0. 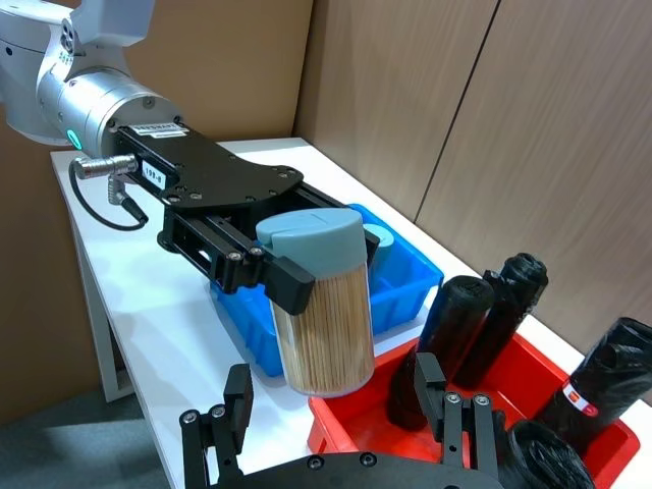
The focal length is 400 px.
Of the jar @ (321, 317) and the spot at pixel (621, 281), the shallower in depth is the jar @ (321, 317).
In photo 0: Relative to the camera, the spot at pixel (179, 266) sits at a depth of 499 mm.
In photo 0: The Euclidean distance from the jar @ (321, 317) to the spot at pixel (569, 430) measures 292 mm.
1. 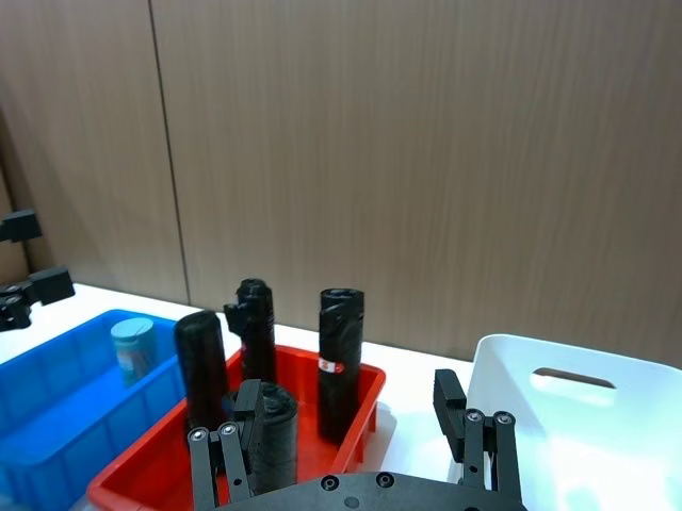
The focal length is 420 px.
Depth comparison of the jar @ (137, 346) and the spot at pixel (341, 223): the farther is the spot at pixel (341, 223).
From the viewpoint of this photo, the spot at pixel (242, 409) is 144 mm away.
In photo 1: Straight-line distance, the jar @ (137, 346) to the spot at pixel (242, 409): 423 mm.
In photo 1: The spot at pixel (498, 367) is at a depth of 447 mm.
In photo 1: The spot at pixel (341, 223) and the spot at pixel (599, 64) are 354 mm apart.
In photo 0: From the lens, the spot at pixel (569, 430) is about 335 mm away.
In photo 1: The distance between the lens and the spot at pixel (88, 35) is 644 mm.
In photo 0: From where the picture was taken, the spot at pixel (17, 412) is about 902 mm away.
